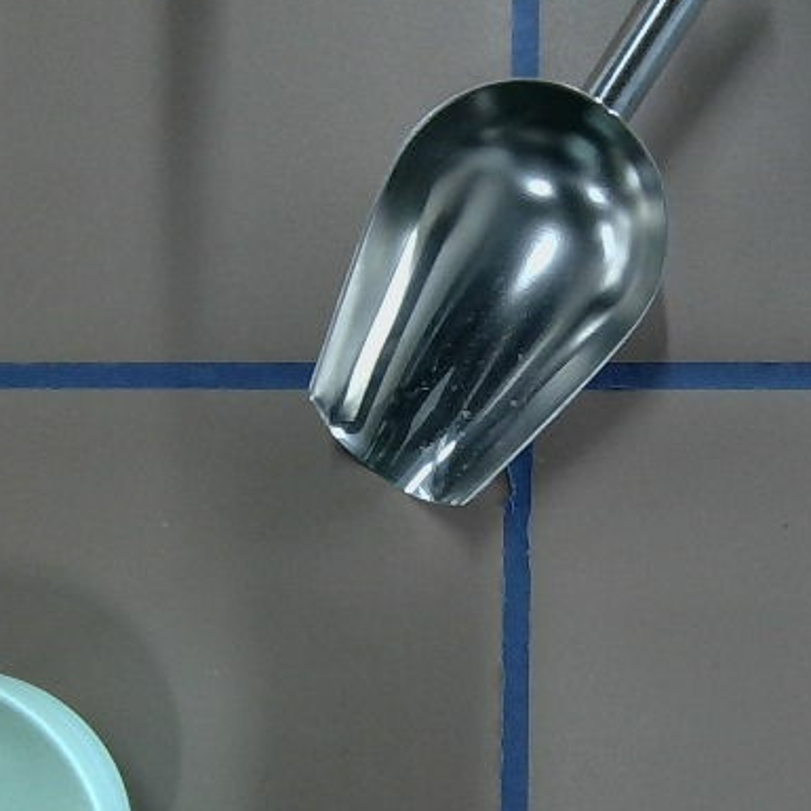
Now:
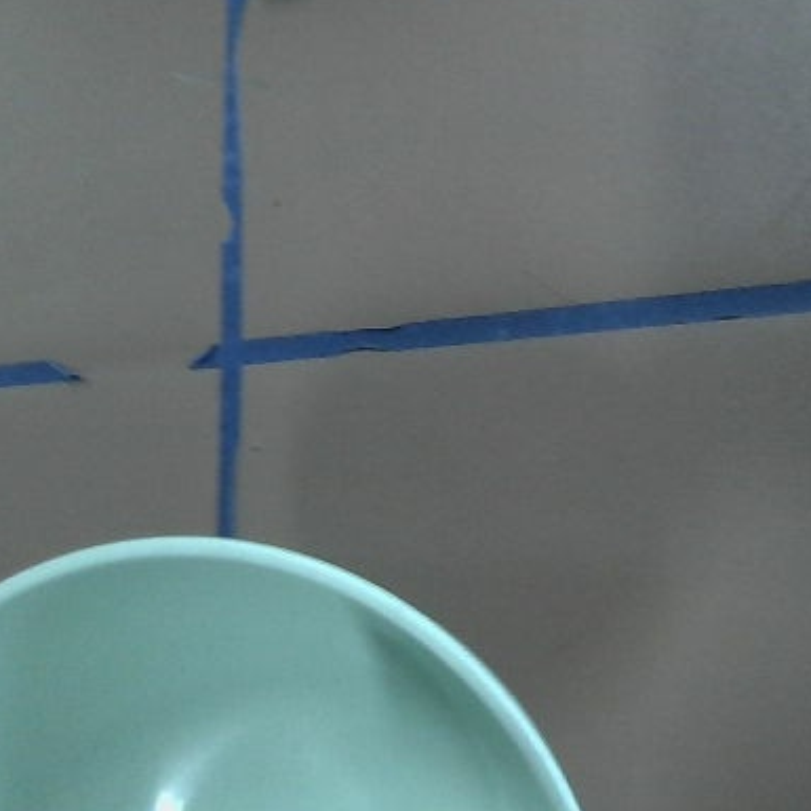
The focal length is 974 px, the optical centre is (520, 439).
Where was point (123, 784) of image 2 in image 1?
out of view
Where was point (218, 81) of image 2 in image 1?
out of view
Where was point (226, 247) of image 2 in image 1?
out of view
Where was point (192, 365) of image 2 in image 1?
out of view
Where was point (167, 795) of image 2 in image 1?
out of view
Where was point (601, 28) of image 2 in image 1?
out of view
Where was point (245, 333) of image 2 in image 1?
out of view
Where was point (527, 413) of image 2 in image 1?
out of view
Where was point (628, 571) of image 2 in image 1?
out of view
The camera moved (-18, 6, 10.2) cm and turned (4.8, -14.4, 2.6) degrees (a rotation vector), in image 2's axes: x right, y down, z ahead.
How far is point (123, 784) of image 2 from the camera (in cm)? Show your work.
Same point in image 1: out of view, so can't triangulate
Estimated depth ≈ 19.1 cm
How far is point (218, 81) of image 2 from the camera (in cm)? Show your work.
Same point in image 1: out of view, so can't triangulate
Estimated depth ≈ 39.5 cm
